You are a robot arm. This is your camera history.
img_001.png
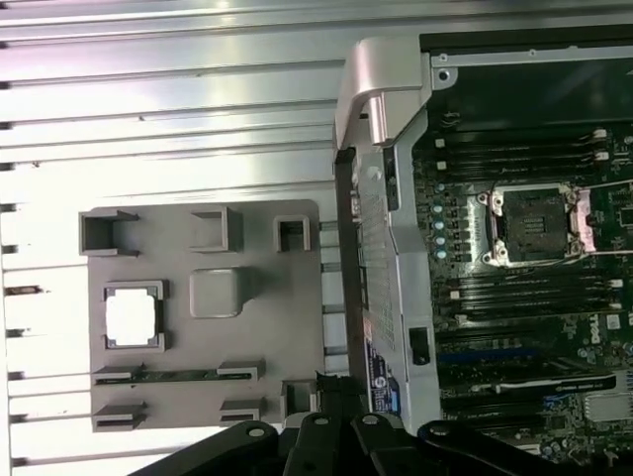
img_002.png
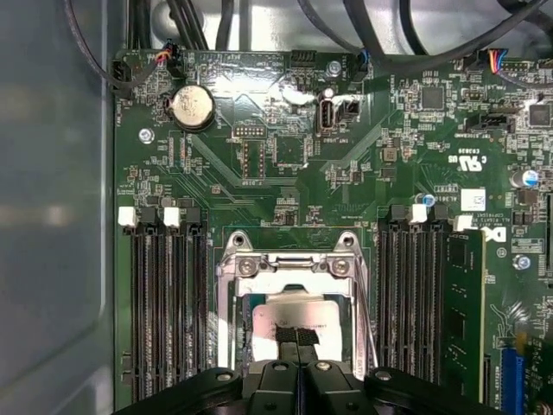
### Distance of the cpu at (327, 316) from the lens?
6.6 in

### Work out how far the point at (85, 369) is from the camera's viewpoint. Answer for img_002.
5.9 in

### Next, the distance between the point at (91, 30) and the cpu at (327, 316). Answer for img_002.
6.8 in

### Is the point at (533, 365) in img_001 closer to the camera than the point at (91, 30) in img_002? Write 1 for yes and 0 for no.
0

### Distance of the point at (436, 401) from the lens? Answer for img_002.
3.6 in

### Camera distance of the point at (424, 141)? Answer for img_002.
7.0 in

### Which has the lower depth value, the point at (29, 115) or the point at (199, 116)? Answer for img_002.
The point at (29, 115)

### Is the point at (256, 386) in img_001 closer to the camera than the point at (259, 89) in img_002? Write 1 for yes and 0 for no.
0

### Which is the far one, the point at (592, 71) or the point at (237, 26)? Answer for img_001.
The point at (237, 26)

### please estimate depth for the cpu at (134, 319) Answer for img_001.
13.8 in

